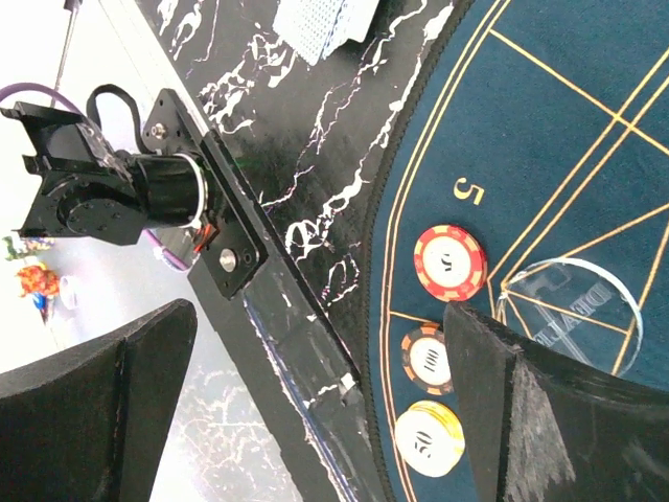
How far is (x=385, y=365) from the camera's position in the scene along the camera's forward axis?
0.294 m

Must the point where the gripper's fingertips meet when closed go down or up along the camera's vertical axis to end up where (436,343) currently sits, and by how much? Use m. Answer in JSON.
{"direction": "down", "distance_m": 0.033}

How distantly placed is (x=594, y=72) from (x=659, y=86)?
0.026 metres

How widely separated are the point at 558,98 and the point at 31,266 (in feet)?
2.473

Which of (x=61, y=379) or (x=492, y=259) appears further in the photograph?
(x=492, y=259)

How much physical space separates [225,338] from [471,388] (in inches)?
13.09

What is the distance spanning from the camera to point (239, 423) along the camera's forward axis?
421mm

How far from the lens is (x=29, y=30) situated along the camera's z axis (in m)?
0.529

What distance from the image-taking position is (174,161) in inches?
14.73

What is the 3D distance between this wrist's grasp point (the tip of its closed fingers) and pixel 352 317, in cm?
16.6

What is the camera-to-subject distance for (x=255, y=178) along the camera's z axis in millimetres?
361

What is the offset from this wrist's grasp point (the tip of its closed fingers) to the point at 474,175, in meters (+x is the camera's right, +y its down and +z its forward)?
(0.079, -0.059, 0.088)

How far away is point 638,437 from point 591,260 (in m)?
0.173

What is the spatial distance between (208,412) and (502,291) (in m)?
0.343

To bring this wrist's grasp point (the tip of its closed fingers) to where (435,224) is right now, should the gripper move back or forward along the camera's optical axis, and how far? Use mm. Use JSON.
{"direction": "forward", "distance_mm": 104}

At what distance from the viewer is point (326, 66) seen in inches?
11.77

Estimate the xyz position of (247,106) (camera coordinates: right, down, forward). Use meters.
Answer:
(-0.068, -0.113, 0.356)

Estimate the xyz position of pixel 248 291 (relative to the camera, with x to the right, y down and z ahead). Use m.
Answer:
(-0.074, 0.035, 0.392)

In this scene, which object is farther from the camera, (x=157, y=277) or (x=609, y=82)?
(x=157, y=277)

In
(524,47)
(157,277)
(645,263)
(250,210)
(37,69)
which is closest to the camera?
(645,263)

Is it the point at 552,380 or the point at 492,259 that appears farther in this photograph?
the point at 492,259

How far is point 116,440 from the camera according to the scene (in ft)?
0.316

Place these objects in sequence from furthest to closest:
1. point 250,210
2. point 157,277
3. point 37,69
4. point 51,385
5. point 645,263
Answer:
point 37,69 → point 157,277 → point 250,210 → point 645,263 → point 51,385

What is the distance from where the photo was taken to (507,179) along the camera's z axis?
22.6cm

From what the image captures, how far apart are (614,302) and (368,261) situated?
0.138m

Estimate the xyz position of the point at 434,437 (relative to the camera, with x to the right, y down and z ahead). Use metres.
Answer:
(0.058, 0.109, 0.262)

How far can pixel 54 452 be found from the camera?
7.6 cm
